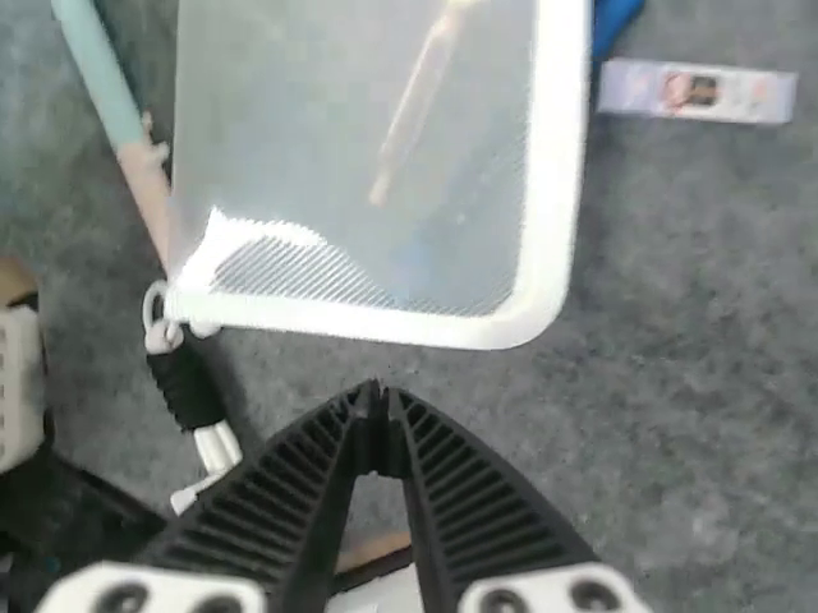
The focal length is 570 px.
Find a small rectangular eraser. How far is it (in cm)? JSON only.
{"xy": [703, 92], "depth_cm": 18.7}
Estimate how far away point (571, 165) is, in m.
0.16
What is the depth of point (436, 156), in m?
0.21
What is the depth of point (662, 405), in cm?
21.3
